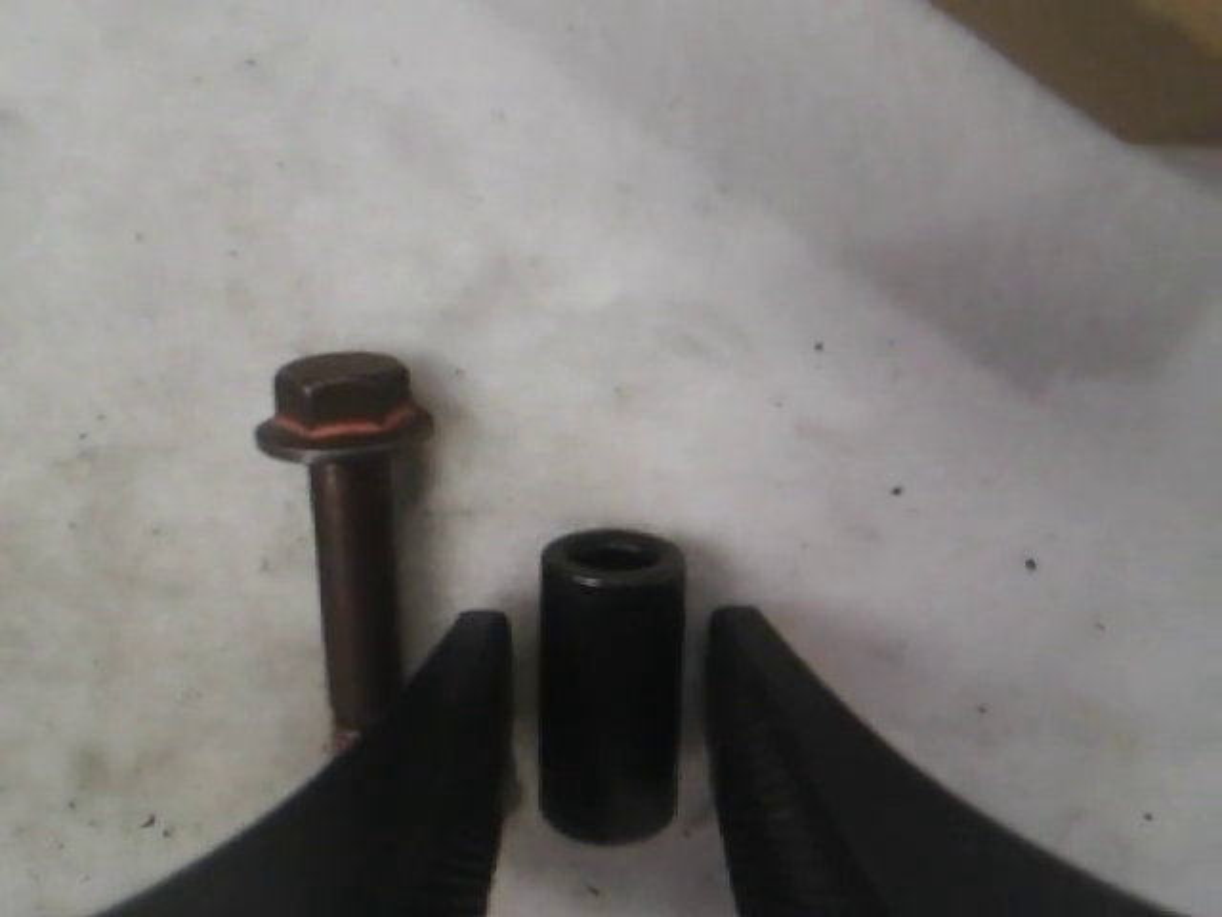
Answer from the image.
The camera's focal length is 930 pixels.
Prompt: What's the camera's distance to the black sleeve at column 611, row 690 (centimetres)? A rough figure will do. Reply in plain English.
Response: The camera sees the black sleeve at column 611, row 690 at a depth of 11 cm.

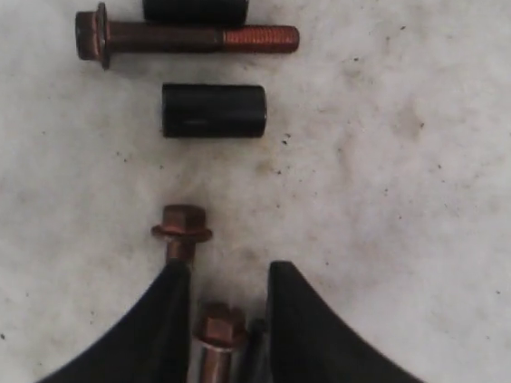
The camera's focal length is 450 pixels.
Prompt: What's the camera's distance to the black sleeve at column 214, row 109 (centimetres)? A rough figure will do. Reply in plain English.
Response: The camera sees the black sleeve at column 214, row 109 at a depth of 14 cm.

